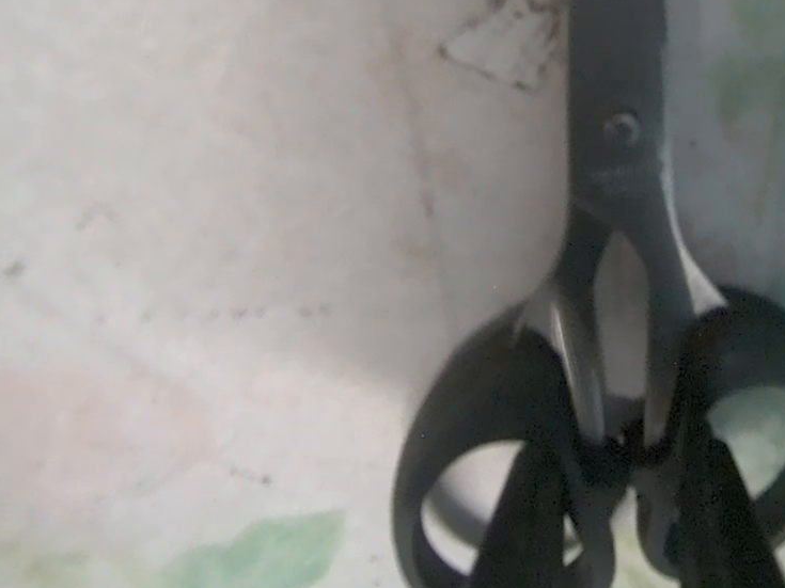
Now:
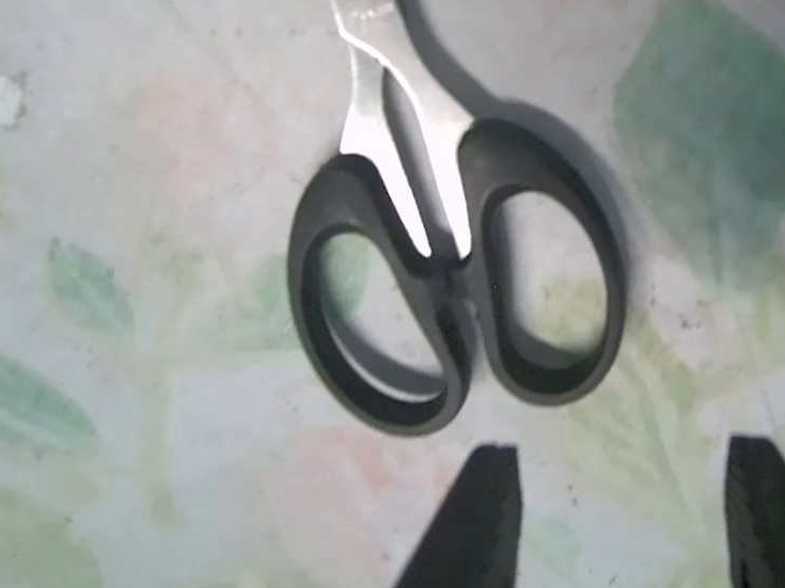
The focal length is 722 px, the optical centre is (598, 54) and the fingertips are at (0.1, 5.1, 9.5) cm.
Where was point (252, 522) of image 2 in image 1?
out of view
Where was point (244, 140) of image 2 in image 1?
[153, 436]
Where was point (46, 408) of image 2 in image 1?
out of view
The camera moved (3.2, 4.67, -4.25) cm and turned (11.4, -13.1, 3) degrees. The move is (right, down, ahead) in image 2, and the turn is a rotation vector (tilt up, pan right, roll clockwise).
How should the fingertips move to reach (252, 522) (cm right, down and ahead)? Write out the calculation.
In image 1: out of view, so can't triangulate
Depth ≈ 15.1 cm
Right of the camera ≈ -7.3 cm
Down from the camera ≈ 9.2 cm
Offset = (right, down, depth) - fingertips = (-7.3, 9.2, 15.1) - (0.1, 5.1, 9.5) = (-7.4, 4.1, 5.6) cm
Between the fingers? no
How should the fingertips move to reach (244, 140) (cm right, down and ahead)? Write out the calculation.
In image 1: (153, 436)
Lens distortion: small
Corrected for the turn = (153, 436) rotated by (-11.4, 13.1, -3) degrees = (338, 607)
Parallax in y = 607 - 140 = 467 px
Pixels from centre = 607 - 54 = 553 px
Depth = (focal length × move down - pixels from centre × move ahead) / parallax = (722 × 4.67 - 553 × (-4.25)) / 467 = (3371.74 - (-2350.25)) / 467 = 5721.99 / 467 = 12.3 cm
Right of the camera = (x - centre x) × depth / focal length = (244 - 598) × 12.3 / 722 = -6.0 cm
Down from the camera = (y - centre y) × depth / focal length = (140 - 54) × 12.3 / 722 = 1.5 cm
Offset = (right, down, depth) - fingertips = (-6.0, 1.5, 12.3) - (0.1, 5.1, 9.5) = (-6.1, -3.6, 2.8) cm
Between the fingers? no
